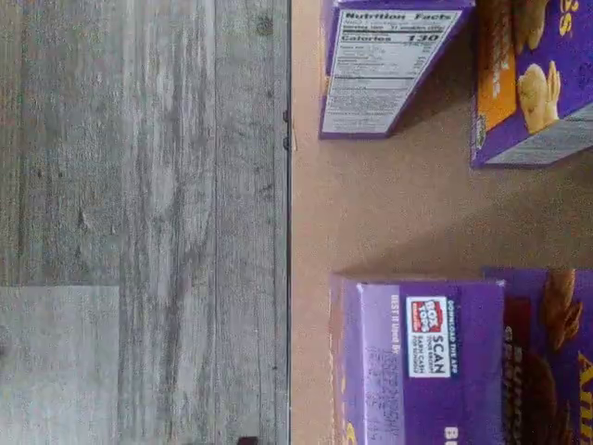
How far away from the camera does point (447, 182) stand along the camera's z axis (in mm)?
381

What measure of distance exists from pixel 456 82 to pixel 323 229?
0.135 m

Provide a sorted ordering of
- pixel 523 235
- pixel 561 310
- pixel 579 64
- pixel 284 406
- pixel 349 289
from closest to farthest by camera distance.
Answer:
pixel 349 289
pixel 579 64
pixel 561 310
pixel 523 235
pixel 284 406

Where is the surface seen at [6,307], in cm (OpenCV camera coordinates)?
(-23.5, 5.9, 44.4)

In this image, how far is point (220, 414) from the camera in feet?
1.444

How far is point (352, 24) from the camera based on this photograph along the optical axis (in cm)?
20.0

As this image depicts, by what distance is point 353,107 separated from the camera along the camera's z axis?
0.303 m

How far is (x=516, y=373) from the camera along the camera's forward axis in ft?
0.991

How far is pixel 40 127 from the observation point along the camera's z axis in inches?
17.82

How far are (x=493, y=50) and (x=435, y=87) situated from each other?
5.6cm

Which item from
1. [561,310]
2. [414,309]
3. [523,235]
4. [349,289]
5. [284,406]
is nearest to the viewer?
[414,309]

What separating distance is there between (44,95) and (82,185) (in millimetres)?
79

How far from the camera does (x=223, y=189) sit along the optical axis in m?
0.451

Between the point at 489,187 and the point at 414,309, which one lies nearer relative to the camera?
the point at 414,309

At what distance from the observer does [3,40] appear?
457mm

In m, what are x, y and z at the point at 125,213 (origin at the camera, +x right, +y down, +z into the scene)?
(-0.143, -0.015, 0.449)

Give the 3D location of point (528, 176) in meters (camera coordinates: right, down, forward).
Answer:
(0.152, -0.038, 0.381)

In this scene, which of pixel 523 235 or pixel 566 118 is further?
pixel 523 235

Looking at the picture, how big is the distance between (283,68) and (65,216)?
212 millimetres

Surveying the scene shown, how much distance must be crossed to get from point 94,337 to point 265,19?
0.290m

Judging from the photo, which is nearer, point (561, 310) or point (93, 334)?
point (561, 310)

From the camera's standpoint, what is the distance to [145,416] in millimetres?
439

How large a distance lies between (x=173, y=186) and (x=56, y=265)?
111 millimetres
